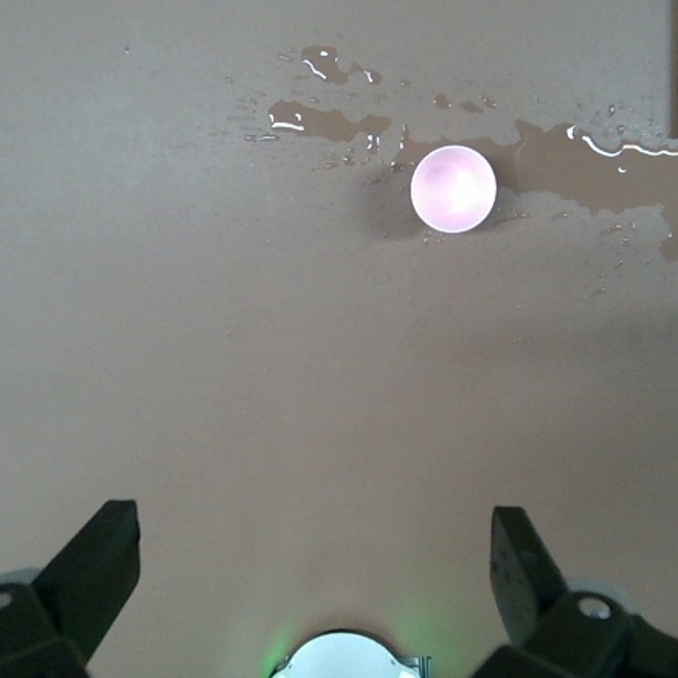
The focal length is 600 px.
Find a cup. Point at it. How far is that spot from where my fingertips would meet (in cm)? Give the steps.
Where the fingertips would meet: at (316, 539), depth ≈ 16.4 cm
Cup: at (450, 186), depth ≈ 56.2 cm
Forward = object depth − fingertip depth = 56.2 − 16.4 = 39.8 cm
Right of the fingertips ≈ 10.1 cm
Down from the fingertips ≈ -17.9 cm
Straight-line distance = √(forward² + right² + down²) = √(39.8² + 10.1² + (-17.9)²) = 44.8 cm
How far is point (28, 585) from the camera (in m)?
0.12
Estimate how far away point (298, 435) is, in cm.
68.1
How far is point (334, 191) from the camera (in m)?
0.62
